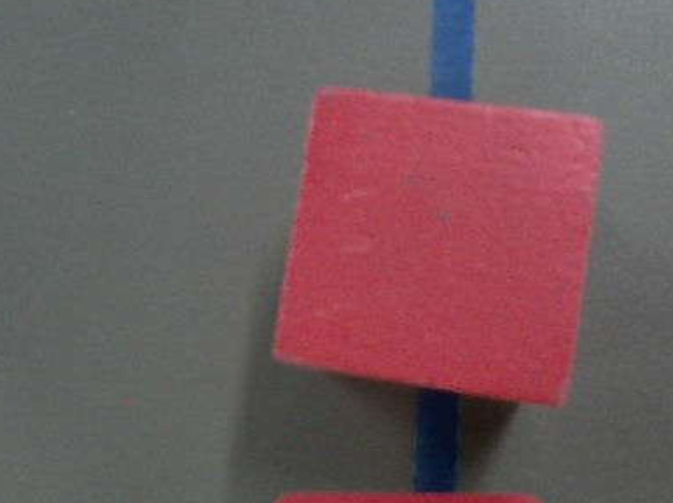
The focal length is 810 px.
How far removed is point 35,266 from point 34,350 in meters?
0.021

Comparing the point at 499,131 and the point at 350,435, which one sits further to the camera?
the point at 350,435

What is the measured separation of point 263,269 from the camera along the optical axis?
194 mm

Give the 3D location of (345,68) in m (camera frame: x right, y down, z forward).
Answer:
(0.002, -0.044, 0.199)

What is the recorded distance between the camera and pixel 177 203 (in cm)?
19.9

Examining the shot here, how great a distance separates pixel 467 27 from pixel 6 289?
13.0 cm

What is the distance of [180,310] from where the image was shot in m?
0.195

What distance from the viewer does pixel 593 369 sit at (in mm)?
183

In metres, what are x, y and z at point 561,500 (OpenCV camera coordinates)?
(0.051, 0.057, 0.179)

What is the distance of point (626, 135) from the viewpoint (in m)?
0.190

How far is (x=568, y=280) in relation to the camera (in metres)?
0.137

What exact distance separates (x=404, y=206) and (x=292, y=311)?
2.7 centimetres

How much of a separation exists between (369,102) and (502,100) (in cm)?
6.0

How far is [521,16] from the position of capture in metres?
0.196

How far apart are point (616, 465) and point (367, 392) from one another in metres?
0.059

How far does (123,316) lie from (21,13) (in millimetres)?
83

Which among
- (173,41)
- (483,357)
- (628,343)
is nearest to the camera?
(483,357)

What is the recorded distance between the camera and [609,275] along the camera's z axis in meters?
0.186

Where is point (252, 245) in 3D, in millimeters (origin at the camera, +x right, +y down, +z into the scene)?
(-20, -1, 195)

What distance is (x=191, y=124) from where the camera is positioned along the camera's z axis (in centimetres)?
20.1

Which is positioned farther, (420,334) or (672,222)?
(672,222)

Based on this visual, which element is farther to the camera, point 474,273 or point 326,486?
point 326,486

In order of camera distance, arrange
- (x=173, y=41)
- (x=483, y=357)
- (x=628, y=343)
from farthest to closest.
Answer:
(x=173, y=41) > (x=628, y=343) > (x=483, y=357)
